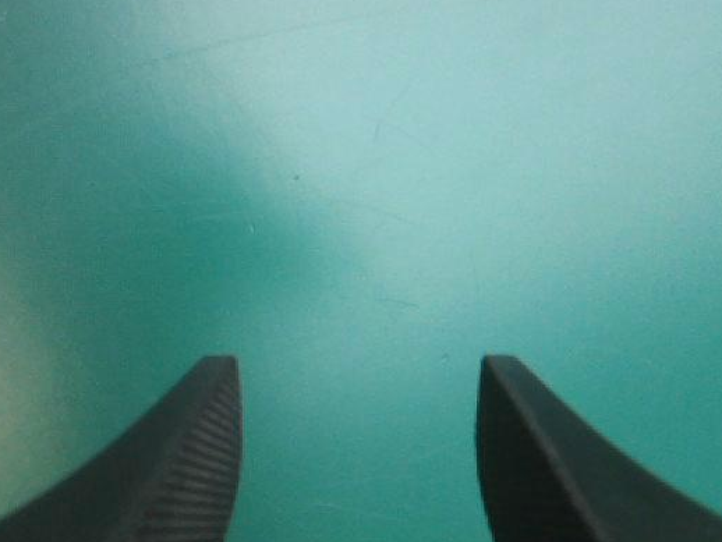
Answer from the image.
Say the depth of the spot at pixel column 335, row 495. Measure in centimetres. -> About 25.5 centimetres
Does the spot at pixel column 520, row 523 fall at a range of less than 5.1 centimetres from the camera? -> No
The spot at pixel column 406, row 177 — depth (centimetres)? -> About 23.7 centimetres
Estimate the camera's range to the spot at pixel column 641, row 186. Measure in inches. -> About 10.0 inches
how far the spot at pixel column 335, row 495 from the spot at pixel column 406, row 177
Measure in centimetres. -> About 11.7 centimetres
